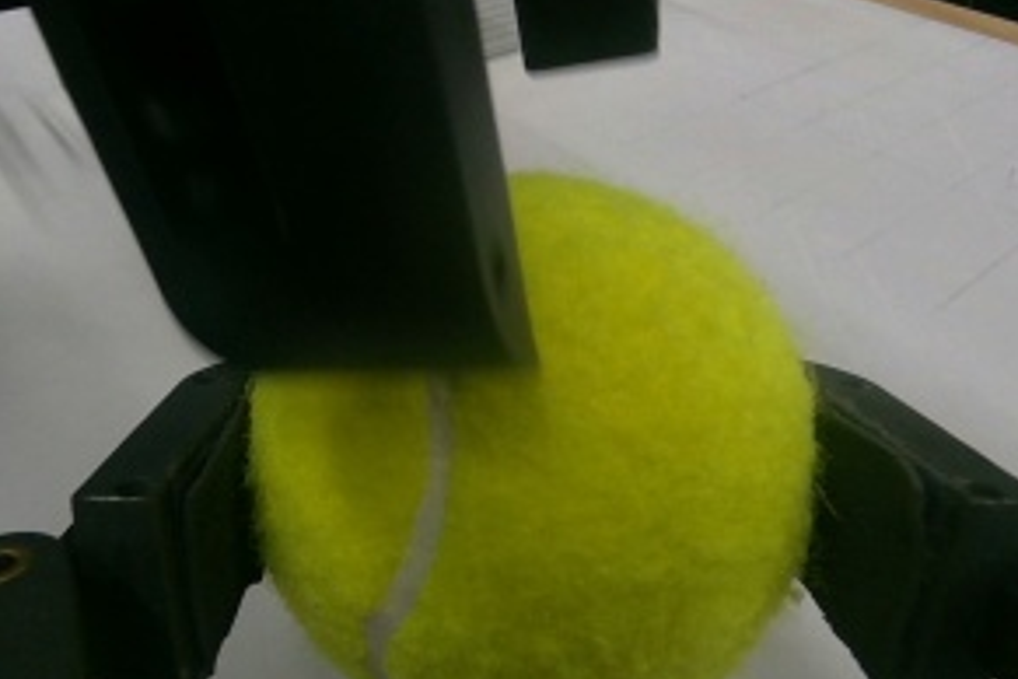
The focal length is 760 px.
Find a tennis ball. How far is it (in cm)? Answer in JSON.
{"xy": [533, 523], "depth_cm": 5.7}
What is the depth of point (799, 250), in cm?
23.2
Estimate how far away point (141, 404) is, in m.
0.18
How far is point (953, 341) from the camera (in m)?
0.20
